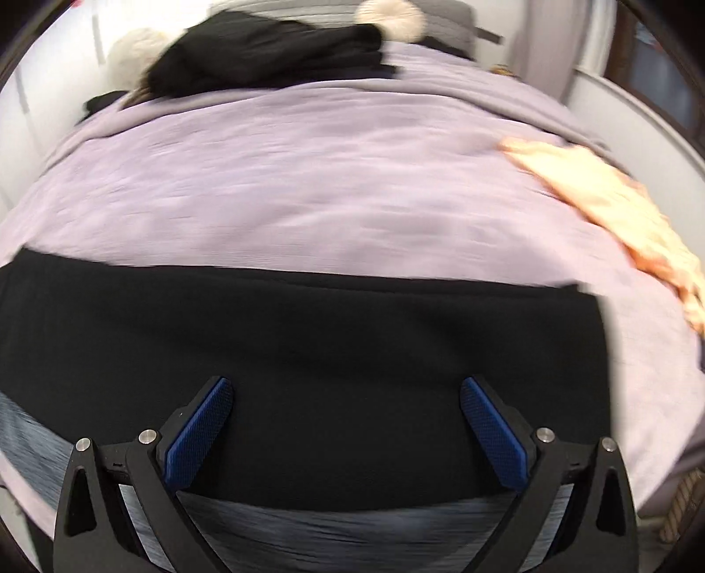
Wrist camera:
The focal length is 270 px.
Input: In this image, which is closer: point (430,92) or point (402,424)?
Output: Point (402,424).
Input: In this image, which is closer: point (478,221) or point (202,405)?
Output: Point (202,405).
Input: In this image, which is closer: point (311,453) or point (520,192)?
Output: Point (311,453).
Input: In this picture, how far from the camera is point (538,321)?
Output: 11.9 cm.
